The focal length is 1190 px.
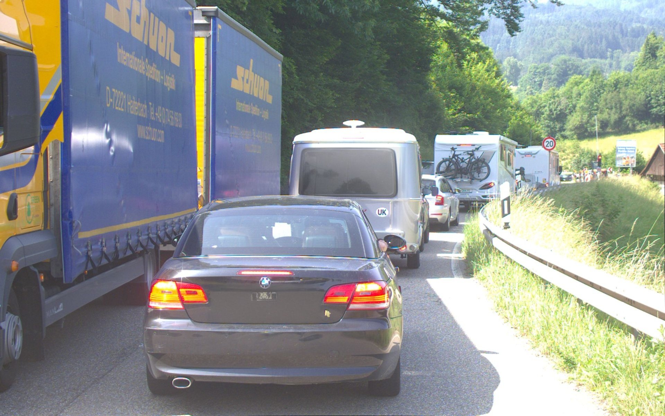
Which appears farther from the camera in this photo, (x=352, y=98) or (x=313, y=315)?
(x=352, y=98)

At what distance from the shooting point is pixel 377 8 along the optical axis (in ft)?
144

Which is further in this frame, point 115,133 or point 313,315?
point 115,133

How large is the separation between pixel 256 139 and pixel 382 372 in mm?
13843

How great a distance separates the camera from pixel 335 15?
43837mm

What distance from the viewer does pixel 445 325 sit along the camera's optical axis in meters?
12.2

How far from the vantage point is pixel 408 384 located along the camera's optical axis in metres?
8.77

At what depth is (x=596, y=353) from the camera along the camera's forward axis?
8.91m

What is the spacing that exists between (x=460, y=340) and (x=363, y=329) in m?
3.94

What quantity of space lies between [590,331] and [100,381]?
390cm

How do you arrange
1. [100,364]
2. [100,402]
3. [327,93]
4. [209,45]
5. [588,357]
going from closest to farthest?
[100,402]
[588,357]
[100,364]
[209,45]
[327,93]

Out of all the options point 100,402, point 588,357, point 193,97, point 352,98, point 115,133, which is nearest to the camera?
point 100,402

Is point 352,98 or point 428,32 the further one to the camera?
point 428,32

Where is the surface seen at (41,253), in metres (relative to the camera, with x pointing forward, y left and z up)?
(8.68, 2.11, -0.36)

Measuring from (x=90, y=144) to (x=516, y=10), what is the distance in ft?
220

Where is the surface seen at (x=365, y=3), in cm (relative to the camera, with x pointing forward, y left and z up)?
(4404, -131, 735)

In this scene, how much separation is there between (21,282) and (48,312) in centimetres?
101

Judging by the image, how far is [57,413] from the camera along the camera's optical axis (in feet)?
25.2

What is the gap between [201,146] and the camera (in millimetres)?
16559

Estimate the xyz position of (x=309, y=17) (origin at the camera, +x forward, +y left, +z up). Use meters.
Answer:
(48.09, 0.84, 7.51)

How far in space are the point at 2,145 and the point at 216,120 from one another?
9801 mm

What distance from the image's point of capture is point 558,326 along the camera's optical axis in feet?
34.3

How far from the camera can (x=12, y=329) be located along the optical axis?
8.22m
